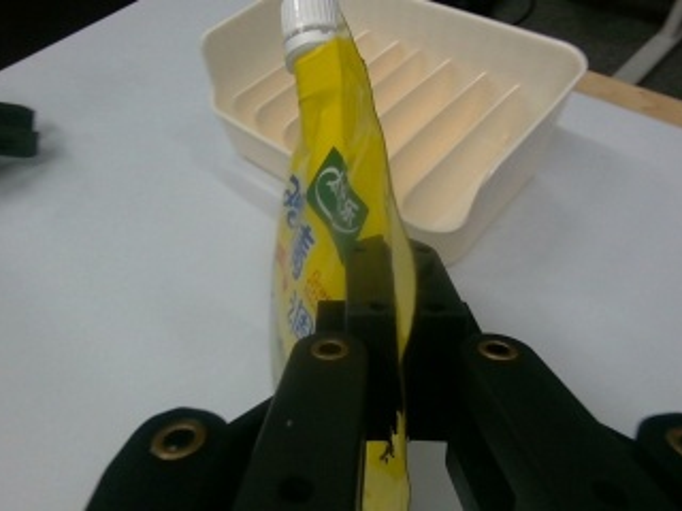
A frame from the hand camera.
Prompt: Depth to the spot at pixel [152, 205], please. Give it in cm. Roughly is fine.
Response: The camera is 37 centimetres from the spot at pixel [152, 205].

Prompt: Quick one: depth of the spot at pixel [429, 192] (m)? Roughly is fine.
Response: 0.29 metres, roughly.

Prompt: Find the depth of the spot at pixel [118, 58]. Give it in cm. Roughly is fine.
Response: I'd estimate 50 centimetres.

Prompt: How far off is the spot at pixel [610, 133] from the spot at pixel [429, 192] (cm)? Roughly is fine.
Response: Roughly 18 centimetres in a straight line.

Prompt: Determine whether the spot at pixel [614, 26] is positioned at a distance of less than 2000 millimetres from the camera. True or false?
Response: true

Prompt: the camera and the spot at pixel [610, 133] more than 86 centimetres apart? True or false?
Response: false

